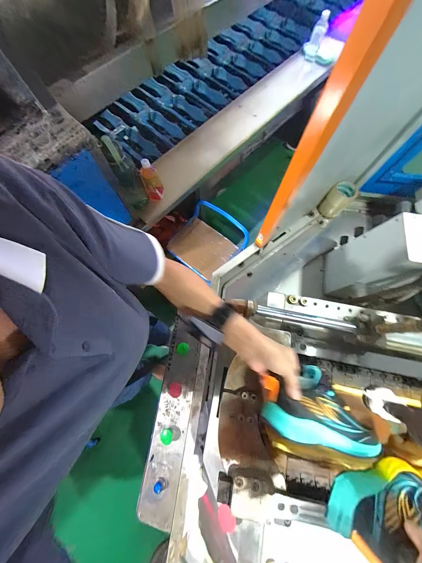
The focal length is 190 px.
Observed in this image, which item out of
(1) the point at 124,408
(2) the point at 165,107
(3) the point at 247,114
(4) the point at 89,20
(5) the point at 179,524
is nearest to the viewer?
(5) the point at 179,524

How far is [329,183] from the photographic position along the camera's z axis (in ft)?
2.58

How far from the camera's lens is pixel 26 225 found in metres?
0.17

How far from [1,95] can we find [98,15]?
40.3 cm

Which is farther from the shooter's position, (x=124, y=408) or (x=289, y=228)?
(x=124, y=408)

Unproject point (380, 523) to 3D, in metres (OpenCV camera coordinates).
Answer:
(0.232, 0.331, 0.265)

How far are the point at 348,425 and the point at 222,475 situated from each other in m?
0.26

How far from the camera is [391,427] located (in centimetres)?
49.8

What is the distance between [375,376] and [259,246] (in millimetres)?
491

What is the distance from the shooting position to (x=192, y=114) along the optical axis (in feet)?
4.14

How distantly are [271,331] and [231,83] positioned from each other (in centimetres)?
170.8

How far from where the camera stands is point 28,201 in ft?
0.55

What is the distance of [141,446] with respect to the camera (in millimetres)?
1284

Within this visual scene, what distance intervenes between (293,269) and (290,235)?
153 mm

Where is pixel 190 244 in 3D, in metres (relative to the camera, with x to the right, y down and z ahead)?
(-0.118, -0.218, 1.135)

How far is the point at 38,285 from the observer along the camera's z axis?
6.00 inches

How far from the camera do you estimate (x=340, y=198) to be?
785 mm

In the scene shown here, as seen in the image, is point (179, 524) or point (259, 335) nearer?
point (259, 335)

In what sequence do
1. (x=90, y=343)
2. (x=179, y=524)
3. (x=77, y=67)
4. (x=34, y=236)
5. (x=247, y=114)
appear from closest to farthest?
(x=34, y=236), (x=90, y=343), (x=179, y=524), (x=77, y=67), (x=247, y=114)

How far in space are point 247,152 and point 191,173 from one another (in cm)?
72.6

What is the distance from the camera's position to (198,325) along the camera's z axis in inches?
13.13

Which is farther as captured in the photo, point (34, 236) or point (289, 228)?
point (289, 228)

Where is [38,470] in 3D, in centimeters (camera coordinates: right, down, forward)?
(-15.4, 16.9, 17.4)
